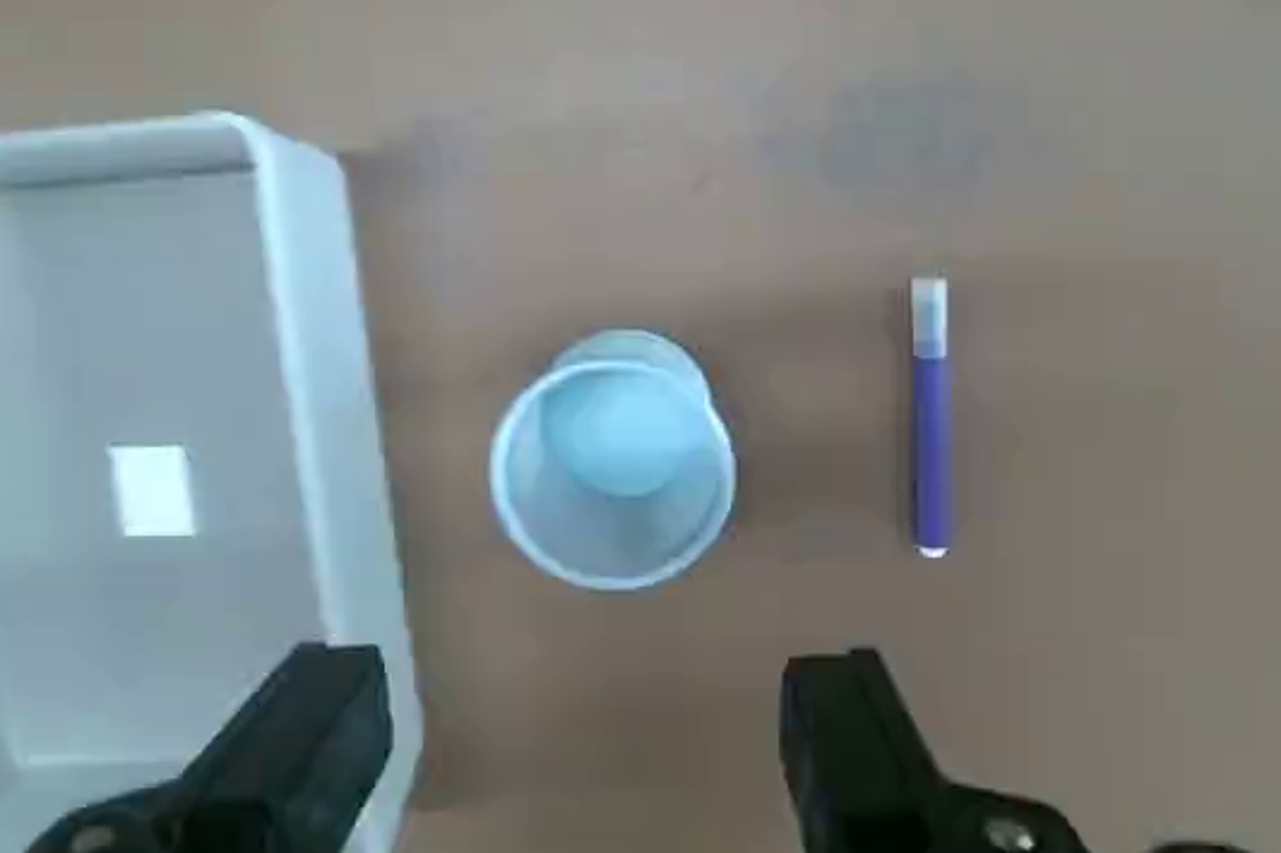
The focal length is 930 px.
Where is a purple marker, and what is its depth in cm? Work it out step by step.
Position in the image: (931, 421)
Edges: (929, 277), (932, 556)
Apparent span = sqrt((932 - 929)^2 + (556 - 277)^2) = 279 px
Physical span: about 13.3 cm
Distance = focal length * physical span / apparent span = 930 * 13.3 / 279 = 44.3 cm
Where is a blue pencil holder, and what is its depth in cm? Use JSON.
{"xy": [614, 455], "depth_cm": 44.0}
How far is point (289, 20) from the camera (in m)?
0.409
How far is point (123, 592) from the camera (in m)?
0.462
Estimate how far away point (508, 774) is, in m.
0.478
